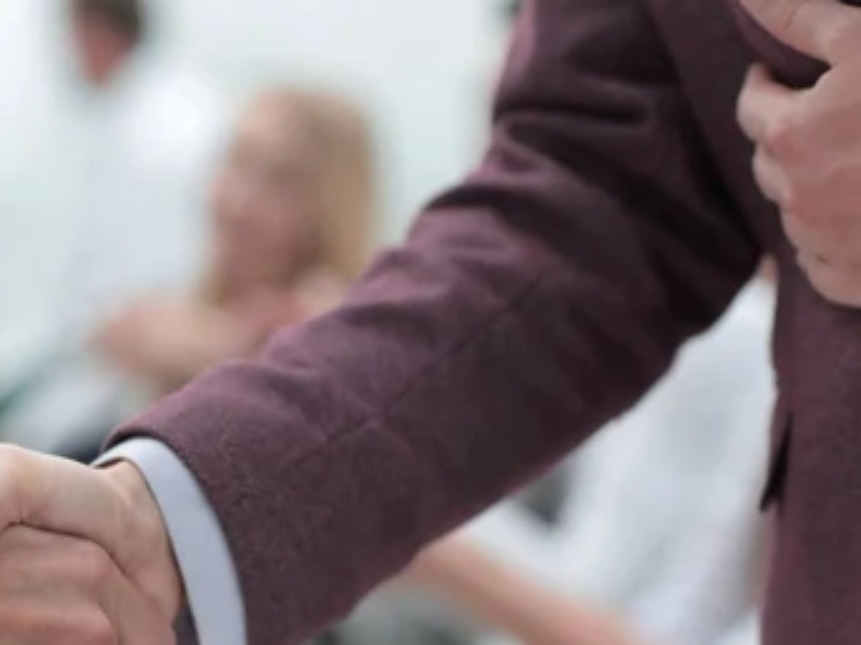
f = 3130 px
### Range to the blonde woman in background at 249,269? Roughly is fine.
Roughly 300cm from the viewpoint.

